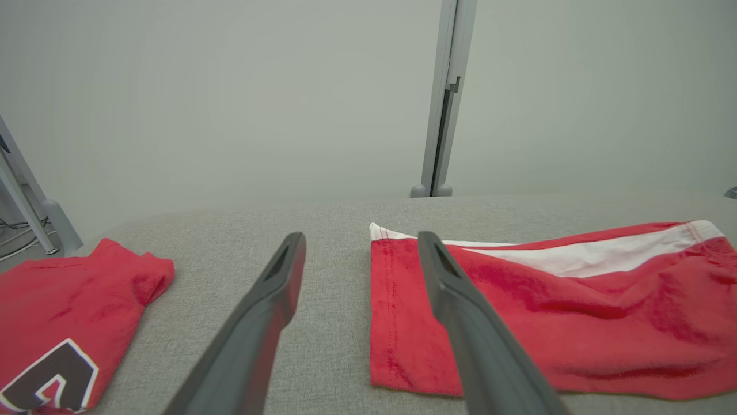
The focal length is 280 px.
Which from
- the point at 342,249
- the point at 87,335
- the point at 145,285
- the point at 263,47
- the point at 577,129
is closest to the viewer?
the point at 87,335

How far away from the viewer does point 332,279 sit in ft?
0.87

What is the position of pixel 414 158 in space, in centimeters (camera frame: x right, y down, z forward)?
(11.9, -16.3, 72.9)

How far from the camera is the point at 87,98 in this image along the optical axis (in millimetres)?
576

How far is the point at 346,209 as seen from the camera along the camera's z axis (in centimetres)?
39.7

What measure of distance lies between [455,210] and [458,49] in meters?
0.42

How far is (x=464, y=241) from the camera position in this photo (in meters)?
0.32

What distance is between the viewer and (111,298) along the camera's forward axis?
0.699 feet

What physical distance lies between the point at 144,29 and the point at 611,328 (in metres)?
0.83

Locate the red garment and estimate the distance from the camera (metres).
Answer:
(63, 323), 0.187 metres

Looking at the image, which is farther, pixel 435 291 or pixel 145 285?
pixel 145 285

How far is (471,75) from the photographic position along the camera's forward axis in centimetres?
63.3

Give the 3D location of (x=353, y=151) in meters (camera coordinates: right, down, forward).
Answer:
(-0.037, -0.175, 0.703)

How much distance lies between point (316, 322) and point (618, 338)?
0.704ft

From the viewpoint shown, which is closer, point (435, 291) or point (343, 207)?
point (435, 291)

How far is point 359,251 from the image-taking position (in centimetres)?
30.3

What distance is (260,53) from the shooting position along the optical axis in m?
0.57

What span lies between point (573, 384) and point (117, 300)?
333 millimetres
